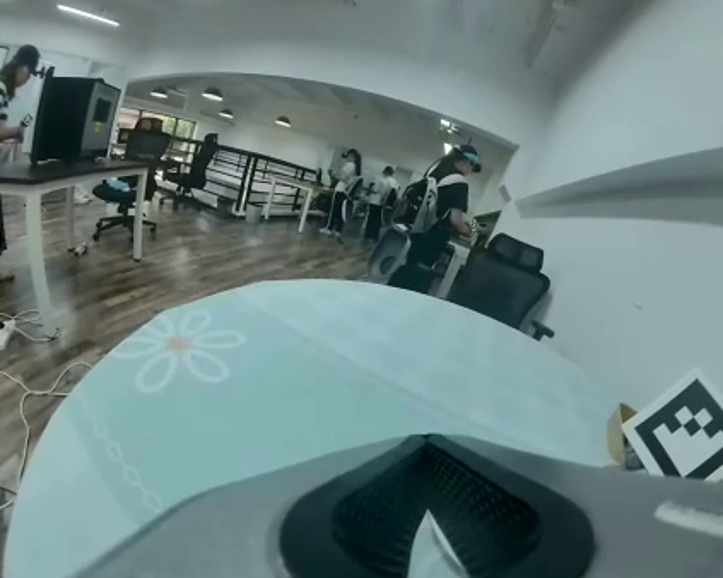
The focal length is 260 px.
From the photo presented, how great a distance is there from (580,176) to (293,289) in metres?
1.57

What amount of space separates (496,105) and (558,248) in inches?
86.36

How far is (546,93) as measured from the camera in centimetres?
219.1

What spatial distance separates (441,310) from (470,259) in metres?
0.96

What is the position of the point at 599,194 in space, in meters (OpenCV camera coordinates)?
(1.309, -0.588, 1.051)

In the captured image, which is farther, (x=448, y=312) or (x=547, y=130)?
(x=547, y=130)

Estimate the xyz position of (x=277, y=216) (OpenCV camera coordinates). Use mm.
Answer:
(-1549, -1330, 4738)

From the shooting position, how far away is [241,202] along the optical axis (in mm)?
3796

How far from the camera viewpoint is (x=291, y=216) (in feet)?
16.48

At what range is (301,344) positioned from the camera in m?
0.35

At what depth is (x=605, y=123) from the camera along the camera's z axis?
2.968ft

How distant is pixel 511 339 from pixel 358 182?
13.315ft

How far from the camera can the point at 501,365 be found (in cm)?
45.1

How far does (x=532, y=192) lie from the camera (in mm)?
1934

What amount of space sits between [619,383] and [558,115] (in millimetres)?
2769

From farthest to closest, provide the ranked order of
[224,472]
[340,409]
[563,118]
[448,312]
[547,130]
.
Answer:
[547,130], [563,118], [448,312], [340,409], [224,472]

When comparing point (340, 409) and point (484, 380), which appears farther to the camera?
point (484, 380)

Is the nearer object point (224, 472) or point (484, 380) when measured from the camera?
point (224, 472)

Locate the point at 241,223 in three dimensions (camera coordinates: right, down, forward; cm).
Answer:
(-173.7, -95.3, 368.0)

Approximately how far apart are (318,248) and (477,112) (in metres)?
2.64

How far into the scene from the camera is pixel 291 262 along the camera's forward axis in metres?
2.82

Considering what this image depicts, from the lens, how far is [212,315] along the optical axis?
352 millimetres

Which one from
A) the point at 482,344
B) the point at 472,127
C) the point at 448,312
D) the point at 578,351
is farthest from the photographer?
the point at 472,127
